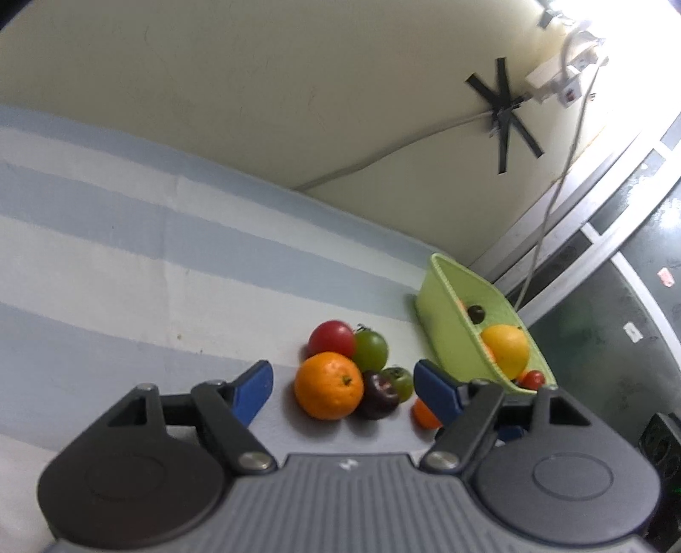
At what distance from the camera does pixel (373,109) appear? I need it in meters.
0.317 m
Can you see the basket? Reply YES or NO.
YES
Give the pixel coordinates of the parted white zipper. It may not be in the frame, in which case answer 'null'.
null
Give the pixel coordinates of a dark plum. It may not be in the frame, in which case answer 'null'.
(378,393)
Find a red tomato. Give the pixel, then the depth in meters. It may not be in the frame, in which case answer 'null'.
(332,337), 0.184 m
Need the closer of pixel (354,227) and pixel (346,443) to the camera.
Pixel (346,443)
